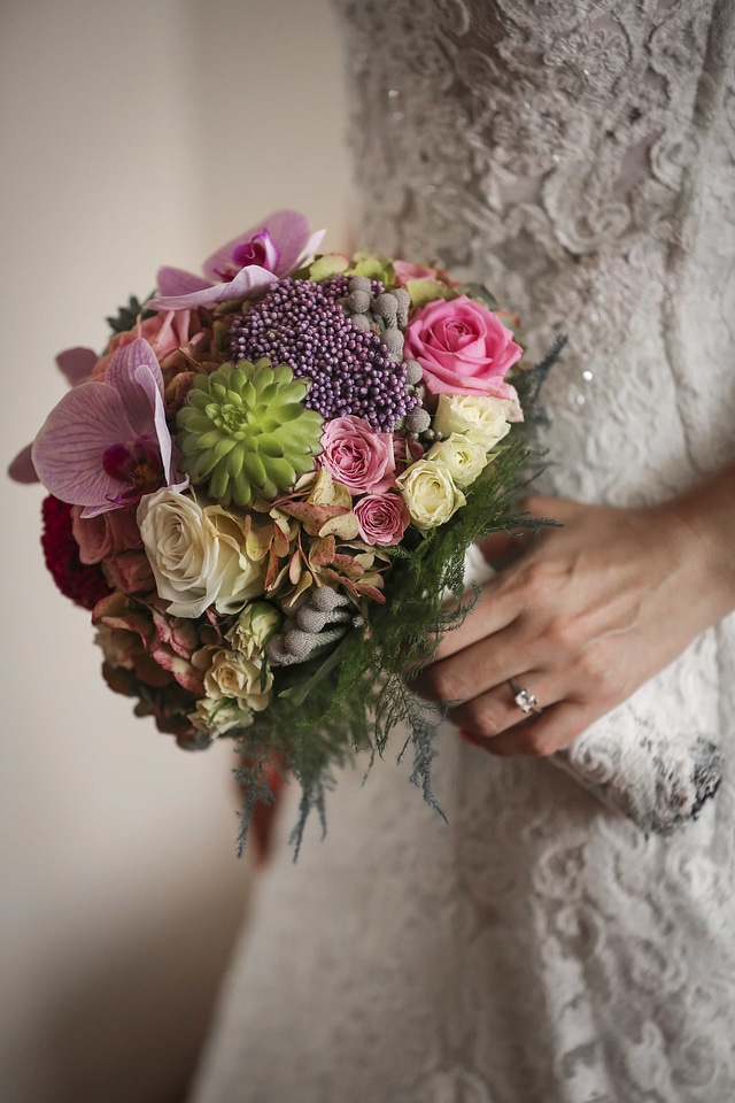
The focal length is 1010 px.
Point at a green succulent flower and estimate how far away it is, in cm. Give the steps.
Location: (248, 432)
Edges: (195, 485), (300, 379)
Size in the image = sqrt((300 - 195)^2 + (485 - 379)^2) = 149 px
Physical size ≈ 6.8 cm
Distance from the camera = focal length * physical size / size in the image = 1010 * 6.8 / 149 = 46.1 cm
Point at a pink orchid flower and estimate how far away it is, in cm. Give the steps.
Location: (108, 437)
Edges: (74, 503), (152, 349)
Size in the image = sqrt((152 - 74)^2 + (503 - 349)^2) = 173 px
Physical size ≈ 8.3 cm
Distance from the camera = focal length * physical size / size in the image = 1010 * 8.3 / 173 = 48.5 cm
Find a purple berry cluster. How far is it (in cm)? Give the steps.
Location: (326, 352)
Edges: (257, 301), (407, 411)
Size in the image = sqrt((407 - 257)^2 + (411 - 301)^2) = 186 px
Physical size ≈ 8.9 cm
Distance from the camera = focal length * physical size / size in the image = 1010 * 8.9 / 186 = 48.3 cm
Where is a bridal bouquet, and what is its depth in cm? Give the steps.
Location: (283, 495)
Edges: (241, 840), (338, 256)
Size in the image = sqrt((338 - 241)^2 + (840 - 256)^2) = 592 px
Physical size ≈ 28.9 cm
Distance from the camera = focal length * physical size / size in the image = 1010 * 28.9 / 592 = 49.3 cm
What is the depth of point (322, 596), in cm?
47.2
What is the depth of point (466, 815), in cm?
72.0
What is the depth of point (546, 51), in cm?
56.8
